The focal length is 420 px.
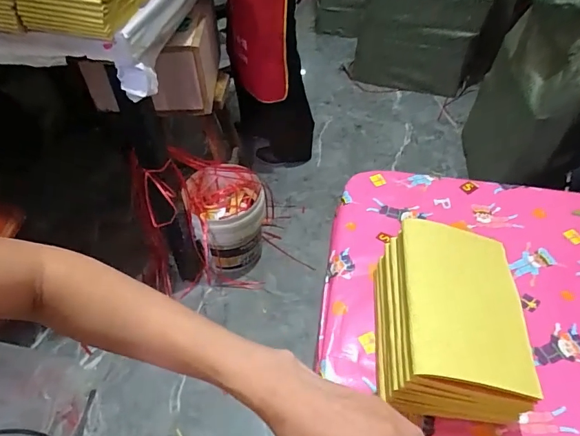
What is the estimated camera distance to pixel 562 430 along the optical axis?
39.0 centimetres

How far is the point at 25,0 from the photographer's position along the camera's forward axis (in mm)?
718

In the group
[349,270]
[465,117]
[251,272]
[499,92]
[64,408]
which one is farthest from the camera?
[465,117]

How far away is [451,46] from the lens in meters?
1.805

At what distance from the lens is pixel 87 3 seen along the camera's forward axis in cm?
69.5

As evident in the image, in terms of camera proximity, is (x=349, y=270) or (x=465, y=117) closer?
(x=349, y=270)

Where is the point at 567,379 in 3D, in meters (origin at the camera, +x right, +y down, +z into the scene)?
(0.278, 0.161, 0.421)

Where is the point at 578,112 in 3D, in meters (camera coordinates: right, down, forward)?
(0.767, -0.281, 1.115)

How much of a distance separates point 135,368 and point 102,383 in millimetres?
90

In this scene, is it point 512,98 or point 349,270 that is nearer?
point 349,270

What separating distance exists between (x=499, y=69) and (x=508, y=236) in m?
1.251

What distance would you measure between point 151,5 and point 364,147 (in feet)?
3.752

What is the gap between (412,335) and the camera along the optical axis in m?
0.358

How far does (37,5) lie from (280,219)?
38.94 inches

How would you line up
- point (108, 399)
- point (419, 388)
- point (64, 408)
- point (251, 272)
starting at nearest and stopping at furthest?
point (419, 388)
point (64, 408)
point (108, 399)
point (251, 272)

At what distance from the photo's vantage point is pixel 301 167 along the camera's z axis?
5.638 feet

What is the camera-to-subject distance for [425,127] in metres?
1.809

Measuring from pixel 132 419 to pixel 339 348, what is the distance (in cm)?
90.4

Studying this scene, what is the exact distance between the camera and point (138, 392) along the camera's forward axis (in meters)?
1.151

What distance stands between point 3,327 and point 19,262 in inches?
42.26

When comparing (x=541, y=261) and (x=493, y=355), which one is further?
(x=541, y=261)

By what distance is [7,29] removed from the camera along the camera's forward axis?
76.3cm

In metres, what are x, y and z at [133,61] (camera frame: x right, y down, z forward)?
(-0.294, -0.294, 0.792)
